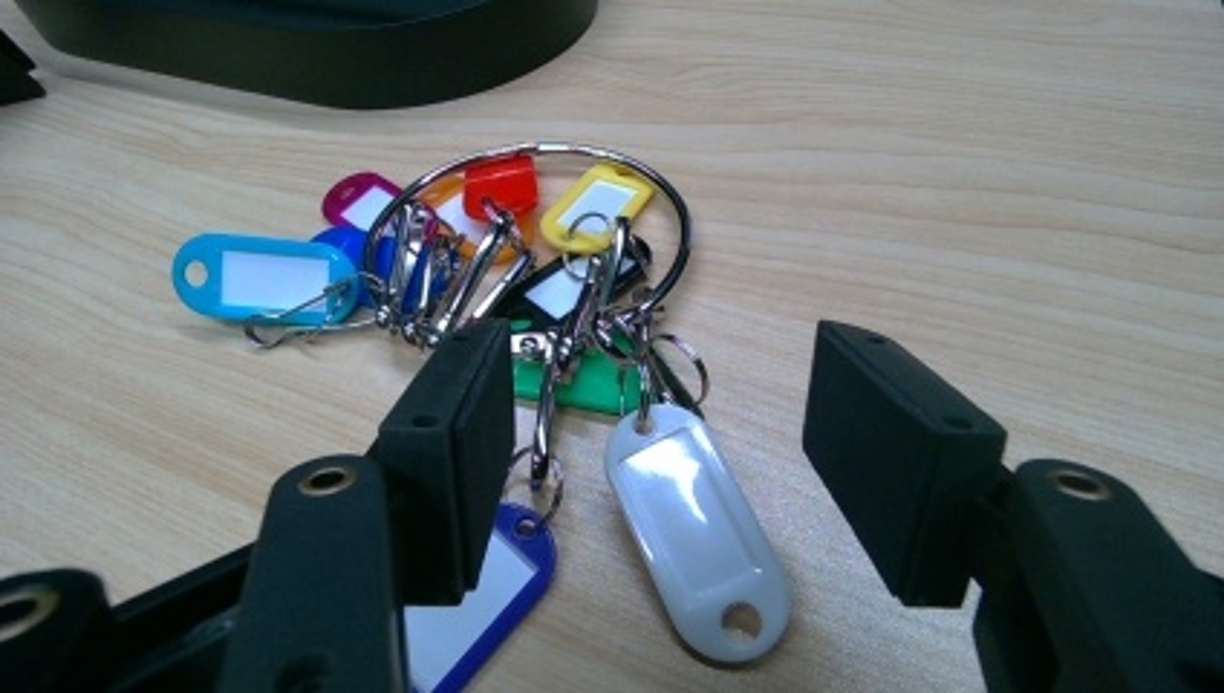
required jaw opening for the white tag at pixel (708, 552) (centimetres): 2
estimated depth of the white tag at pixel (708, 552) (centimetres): 11
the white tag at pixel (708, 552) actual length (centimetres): 4
